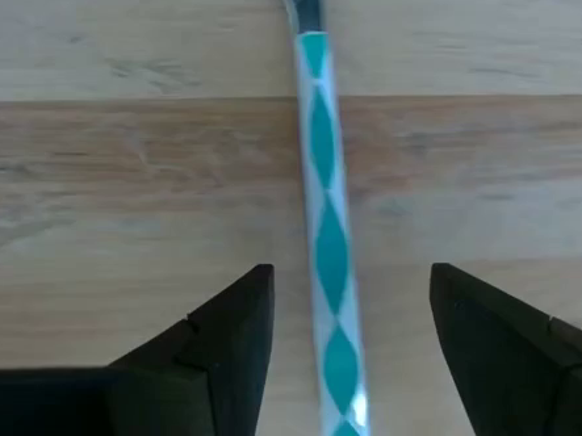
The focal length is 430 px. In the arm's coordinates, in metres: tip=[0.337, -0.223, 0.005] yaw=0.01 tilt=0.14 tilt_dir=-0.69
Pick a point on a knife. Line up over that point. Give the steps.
Knife: at (327, 226)
Where the gripper would land: (345, 264)
Gap right in the image ≈ -0.005 m
Gap up in the image ≈ 0.011 m
Image right, in the arm's axes = (cos(yaw), sin(yaw)) = (cos(0.01), sin(0.01)) = (1.000, 0.010)
Image up, in the arm's axes = (-sin(yaw), cos(yaw)) = (-0.010, 1.000)
Move = gap right × image right + gap up × image up = -0.005 × (1.000, 0.010) + 0.011 × (-0.010, 1.000) = (-0.005, 0.011) m
Goal = tip + move = (0.337, -0.223) + (-0.005, 0.011) = (0.332, -0.212) m
Length of the move = √((-0.005)² + 0.011²) = 0.012 m
Lined up before the move (within 0.02 m)? 0.012 < 0.02, so yes
